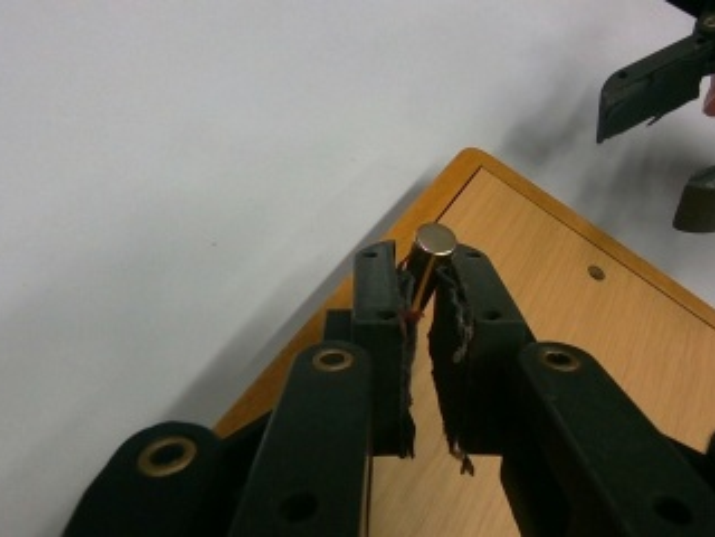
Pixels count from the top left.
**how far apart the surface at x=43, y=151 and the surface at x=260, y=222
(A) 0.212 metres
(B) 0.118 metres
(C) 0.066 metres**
(C) 0.066 metres

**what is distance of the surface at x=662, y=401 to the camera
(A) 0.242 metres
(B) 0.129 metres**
(B) 0.129 metres

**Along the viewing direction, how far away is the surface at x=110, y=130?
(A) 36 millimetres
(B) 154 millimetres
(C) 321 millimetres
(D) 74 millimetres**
(B) 154 millimetres

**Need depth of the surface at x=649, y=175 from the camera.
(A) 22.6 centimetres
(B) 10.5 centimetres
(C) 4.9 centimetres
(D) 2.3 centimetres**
(A) 22.6 centimetres

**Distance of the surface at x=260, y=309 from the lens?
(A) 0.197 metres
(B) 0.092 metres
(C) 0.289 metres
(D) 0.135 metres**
(D) 0.135 metres

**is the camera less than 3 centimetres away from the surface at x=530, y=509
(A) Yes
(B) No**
(B) No

